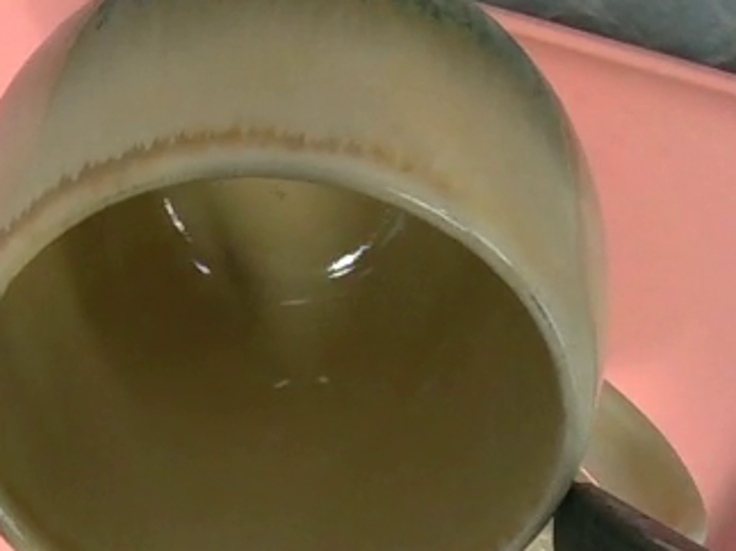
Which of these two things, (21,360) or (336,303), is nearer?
(21,360)

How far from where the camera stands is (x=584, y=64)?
0.636 ft

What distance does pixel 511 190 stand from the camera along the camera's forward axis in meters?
0.114

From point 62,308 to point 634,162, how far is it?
11.4 centimetres

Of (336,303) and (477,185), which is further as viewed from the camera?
(336,303)

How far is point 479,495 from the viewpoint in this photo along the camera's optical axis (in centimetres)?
14.2

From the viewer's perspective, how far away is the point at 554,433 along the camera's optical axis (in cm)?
12.9

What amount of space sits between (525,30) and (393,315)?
0.186ft

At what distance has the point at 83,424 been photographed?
0.148m

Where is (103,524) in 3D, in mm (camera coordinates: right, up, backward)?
(-39, -37, -140)

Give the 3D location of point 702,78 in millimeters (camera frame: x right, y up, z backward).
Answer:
(58, 34, -183)

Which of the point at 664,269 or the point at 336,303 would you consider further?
the point at 664,269

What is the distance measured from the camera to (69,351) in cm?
15.2

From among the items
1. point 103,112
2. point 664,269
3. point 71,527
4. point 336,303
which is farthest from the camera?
point 664,269

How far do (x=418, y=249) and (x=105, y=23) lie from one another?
0.072 metres

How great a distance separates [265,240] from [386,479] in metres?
0.051

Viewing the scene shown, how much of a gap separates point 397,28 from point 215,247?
7.6 cm

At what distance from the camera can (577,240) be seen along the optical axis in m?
0.126

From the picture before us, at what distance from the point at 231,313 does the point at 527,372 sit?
63mm

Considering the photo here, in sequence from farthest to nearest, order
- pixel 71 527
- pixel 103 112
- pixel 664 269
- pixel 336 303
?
pixel 664 269 → pixel 336 303 → pixel 71 527 → pixel 103 112

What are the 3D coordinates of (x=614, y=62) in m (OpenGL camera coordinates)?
(0.045, 0.039, -0.193)

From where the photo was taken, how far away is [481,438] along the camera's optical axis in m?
0.147

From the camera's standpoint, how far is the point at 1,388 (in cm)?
12.8
